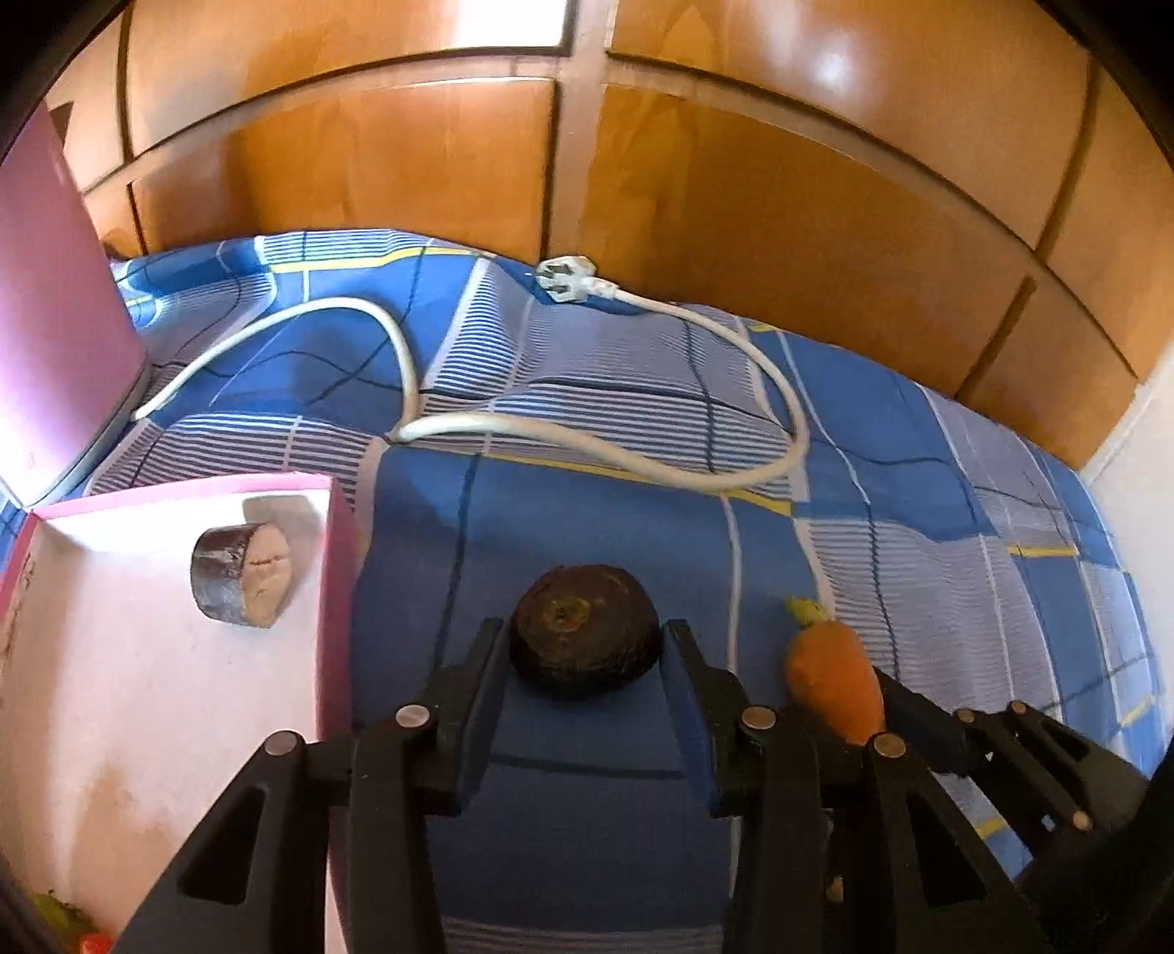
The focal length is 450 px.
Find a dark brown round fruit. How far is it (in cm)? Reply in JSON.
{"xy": [585, 630], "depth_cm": 11.2}
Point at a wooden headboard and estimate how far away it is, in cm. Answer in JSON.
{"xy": [784, 150], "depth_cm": 18.7}
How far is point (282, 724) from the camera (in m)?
0.100
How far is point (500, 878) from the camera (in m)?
0.091
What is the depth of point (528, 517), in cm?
15.1
